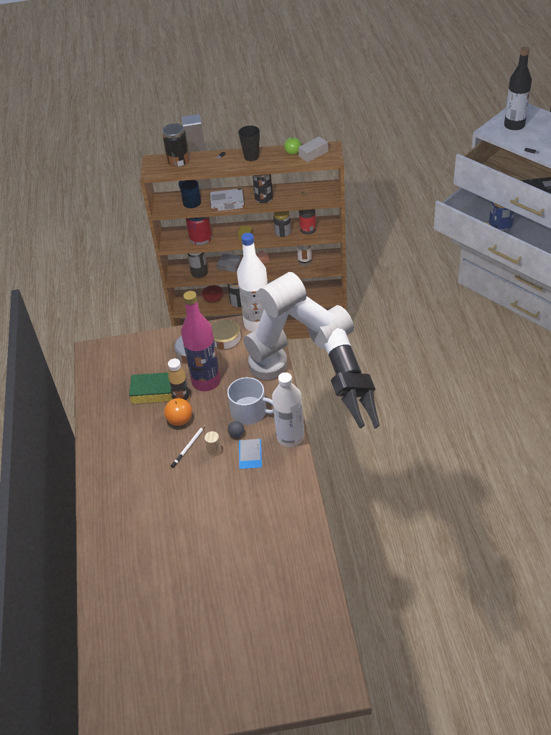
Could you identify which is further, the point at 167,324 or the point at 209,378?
the point at 167,324

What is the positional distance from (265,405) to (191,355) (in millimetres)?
219

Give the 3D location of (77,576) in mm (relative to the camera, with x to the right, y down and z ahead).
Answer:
(-433, 458, 2010)

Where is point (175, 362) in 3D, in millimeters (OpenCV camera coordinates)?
(-244, -11, 2237)

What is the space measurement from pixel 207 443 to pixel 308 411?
53.60 inches

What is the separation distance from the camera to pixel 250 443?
2.223m

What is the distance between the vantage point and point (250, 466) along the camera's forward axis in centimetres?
217.8

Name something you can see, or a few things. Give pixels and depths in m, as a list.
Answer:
- ball (235, 428): 2.213 m
- bottle (178, 380): 2.254 m

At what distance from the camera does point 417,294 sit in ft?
12.789

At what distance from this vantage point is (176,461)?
219.5 centimetres

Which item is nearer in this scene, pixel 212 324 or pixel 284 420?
pixel 284 420

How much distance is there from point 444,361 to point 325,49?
8.312 ft

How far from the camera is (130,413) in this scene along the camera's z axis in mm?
2318

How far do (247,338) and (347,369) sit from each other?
1.012ft

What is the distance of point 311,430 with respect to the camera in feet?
11.300

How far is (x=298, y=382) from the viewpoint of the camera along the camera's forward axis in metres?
3.612

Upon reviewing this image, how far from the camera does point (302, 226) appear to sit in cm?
341.2

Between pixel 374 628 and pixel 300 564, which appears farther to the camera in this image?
pixel 374 628
